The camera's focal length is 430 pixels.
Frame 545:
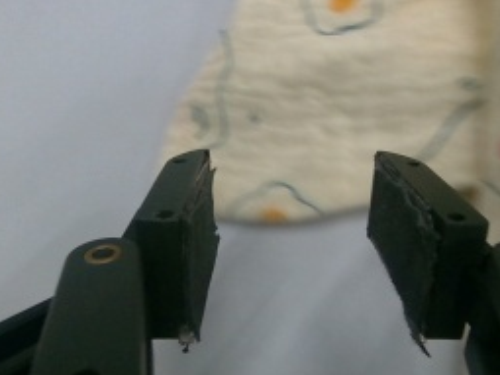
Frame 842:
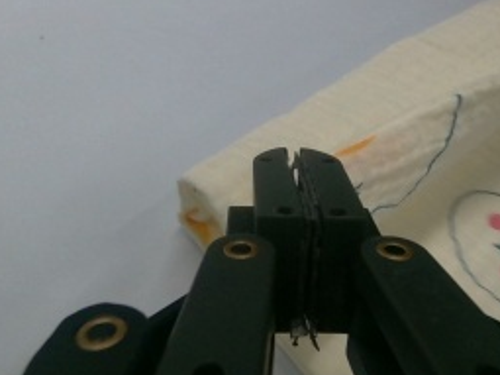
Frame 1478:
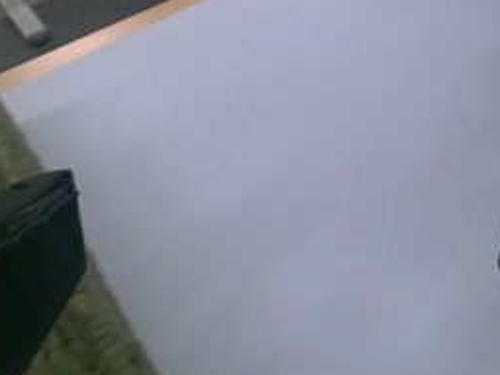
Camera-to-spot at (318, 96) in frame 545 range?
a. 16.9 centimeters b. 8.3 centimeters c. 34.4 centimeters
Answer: a
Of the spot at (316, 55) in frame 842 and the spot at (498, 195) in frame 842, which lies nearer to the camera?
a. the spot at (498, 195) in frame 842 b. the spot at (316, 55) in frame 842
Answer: a
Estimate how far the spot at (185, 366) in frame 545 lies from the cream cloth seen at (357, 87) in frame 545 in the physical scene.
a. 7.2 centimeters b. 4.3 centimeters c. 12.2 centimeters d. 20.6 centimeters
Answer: c
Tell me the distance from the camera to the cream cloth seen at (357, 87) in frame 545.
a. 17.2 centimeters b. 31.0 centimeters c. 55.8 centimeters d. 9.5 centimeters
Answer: a
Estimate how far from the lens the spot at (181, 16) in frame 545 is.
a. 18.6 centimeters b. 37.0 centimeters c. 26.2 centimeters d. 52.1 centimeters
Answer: a
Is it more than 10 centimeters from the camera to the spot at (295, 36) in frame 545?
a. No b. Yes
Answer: b
